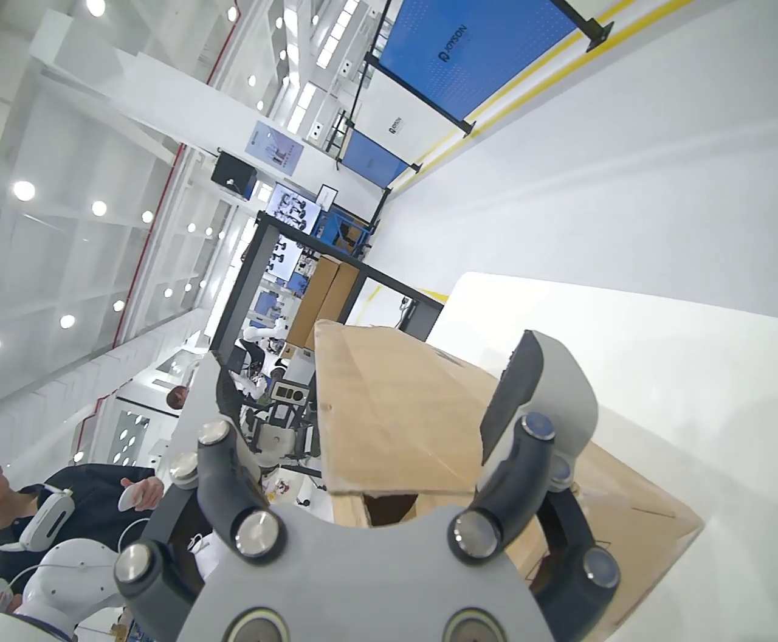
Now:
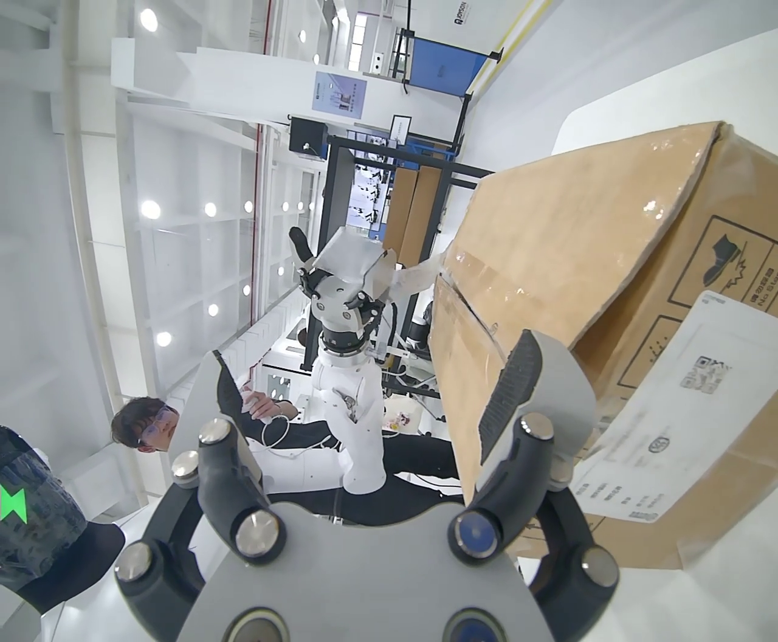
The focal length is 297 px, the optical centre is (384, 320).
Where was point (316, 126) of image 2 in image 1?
[246, 167]
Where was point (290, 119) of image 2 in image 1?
[220, 152]
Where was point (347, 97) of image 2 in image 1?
[282, 153]
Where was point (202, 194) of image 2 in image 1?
[94, 190]
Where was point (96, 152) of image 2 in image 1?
out of view
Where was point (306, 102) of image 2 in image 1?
[240, 143]
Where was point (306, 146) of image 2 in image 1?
[230, 181]
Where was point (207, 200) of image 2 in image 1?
[98, 198]
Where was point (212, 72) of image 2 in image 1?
[147, 78]
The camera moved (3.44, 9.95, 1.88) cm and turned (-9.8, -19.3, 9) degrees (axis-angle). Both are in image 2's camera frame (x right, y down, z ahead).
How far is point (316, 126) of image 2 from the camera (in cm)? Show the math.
In image 1: (246, 167)
Lens distortion: too large to triangulate
Estimated depth ≈ 384.6 cm
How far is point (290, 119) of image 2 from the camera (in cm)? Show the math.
In image 1: (220, 152)
Lens distortion: too large to triangulate
Estimated depth ≈ 375.3 cm
